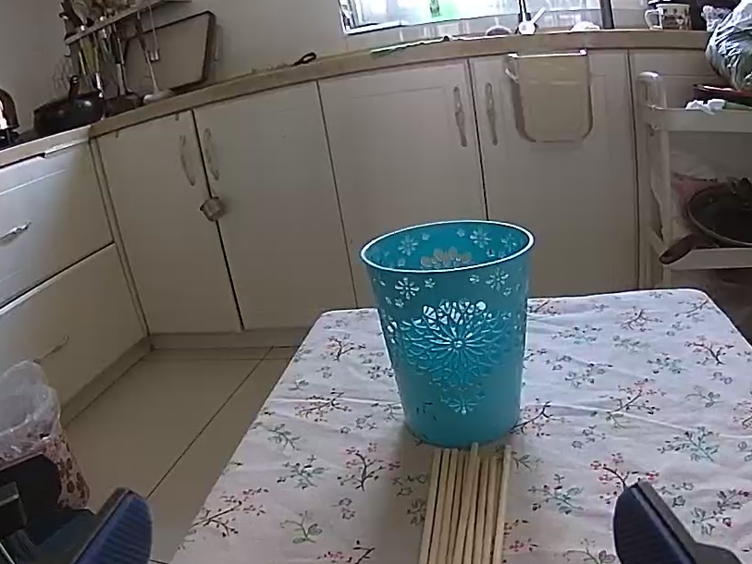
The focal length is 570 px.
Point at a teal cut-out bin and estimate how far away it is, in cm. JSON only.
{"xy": [447, 281], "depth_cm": 38.5}
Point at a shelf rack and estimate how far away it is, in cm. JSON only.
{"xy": [658, 118], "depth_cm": 91.9}
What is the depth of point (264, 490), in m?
0.436
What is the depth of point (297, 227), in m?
1.474
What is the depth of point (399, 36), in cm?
168.9
